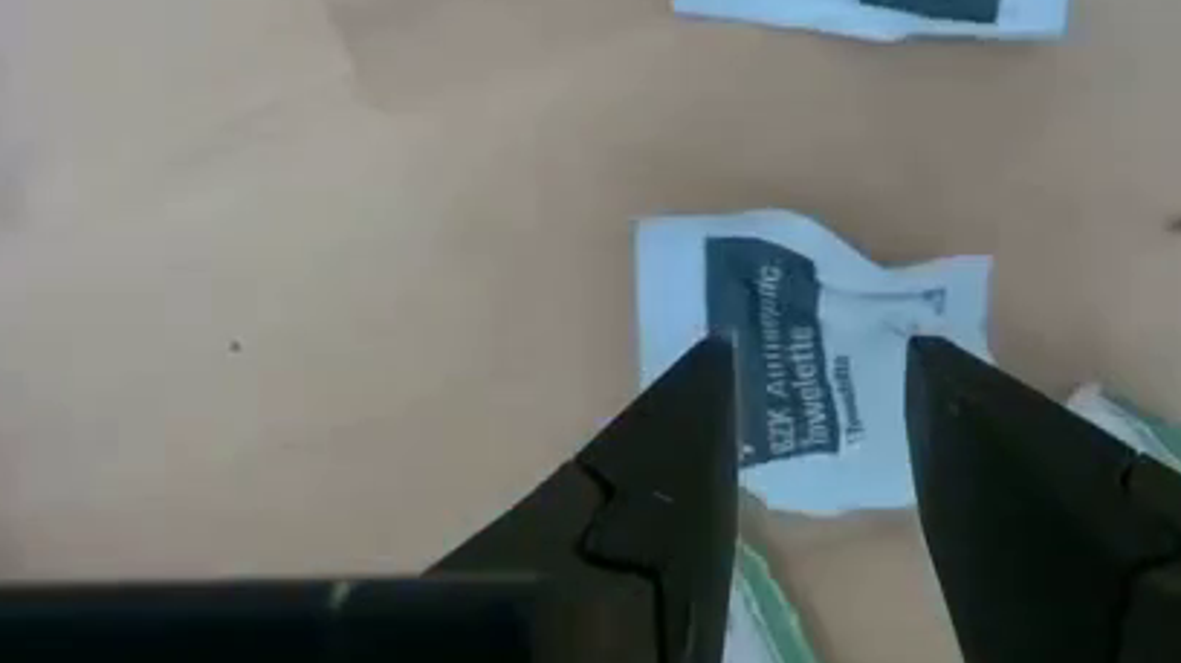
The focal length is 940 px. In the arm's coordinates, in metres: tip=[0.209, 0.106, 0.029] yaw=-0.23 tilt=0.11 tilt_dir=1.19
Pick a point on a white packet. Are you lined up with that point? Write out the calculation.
White packet: at (751, 279)
Spot straight below the gripper: (791, 276)
Gap right in the picture: about -0.006 m
Gap up in the picture: about 0.000 m
Picture right, in the arm's axes = (cos(yaw), sin(yaw)) = (cos(-0.23), sin(-0.23)) = (0.974, -0.228)
Picture up, in the arm's axes = (-sin(yaw), cos(yaw)) = (0.228, 0.974)
Move = gap right * picture right + gap up * picture up = -0.006 * (0.974, -0.228) + 0.000 * (0.228, 0.974) = (-0.006, 0.001) m
New position = tip + move = (0.209, 0.106) + (-0.006, 0.001) = (0.203, 0.107) m
Length of the move = sqrt((-0.006)^2 + 0.001^2) = 0.006 m
Lined up (within 0.02 m)? 0.006 < 0.02, so yes
